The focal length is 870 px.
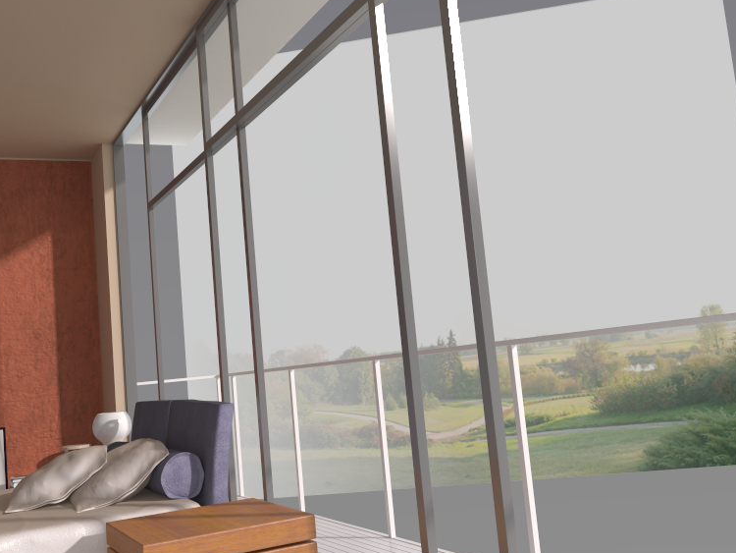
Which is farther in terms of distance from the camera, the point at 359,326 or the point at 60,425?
the point at 359,326

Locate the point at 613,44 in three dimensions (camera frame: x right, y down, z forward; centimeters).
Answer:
(670, -631, 2331)

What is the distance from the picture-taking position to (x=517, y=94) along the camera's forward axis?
23813mm

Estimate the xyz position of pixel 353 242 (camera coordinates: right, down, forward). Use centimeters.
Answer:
(-40, -97, 2457)

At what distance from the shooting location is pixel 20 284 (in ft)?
25.2

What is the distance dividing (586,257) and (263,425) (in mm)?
19605

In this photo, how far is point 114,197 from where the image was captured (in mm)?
7563

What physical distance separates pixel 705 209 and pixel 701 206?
0.41 feet

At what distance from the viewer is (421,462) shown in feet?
9.85

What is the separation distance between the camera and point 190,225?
25.7 metres

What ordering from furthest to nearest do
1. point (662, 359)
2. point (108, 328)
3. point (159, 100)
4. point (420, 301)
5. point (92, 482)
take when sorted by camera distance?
point (420, 301)
point (662, 359)
point (108, 328)
point (159, 100)
point (92, 482)

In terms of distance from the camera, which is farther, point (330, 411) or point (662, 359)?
point (330, 411)

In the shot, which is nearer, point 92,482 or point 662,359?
point 92,482

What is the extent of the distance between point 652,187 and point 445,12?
21.3 metres

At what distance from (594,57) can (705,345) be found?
27.0 feet

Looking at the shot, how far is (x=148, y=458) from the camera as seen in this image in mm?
3764

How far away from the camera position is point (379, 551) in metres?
4.58

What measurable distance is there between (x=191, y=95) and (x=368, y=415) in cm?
1835

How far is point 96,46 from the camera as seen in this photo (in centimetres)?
543

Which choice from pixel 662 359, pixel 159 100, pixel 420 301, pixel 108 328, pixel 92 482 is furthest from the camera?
pixel 420 301

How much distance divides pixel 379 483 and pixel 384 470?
1948 cm

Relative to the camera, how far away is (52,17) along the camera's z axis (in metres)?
4.95

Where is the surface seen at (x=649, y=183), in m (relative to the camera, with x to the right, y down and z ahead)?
(7.47, -2.48, 22.82)
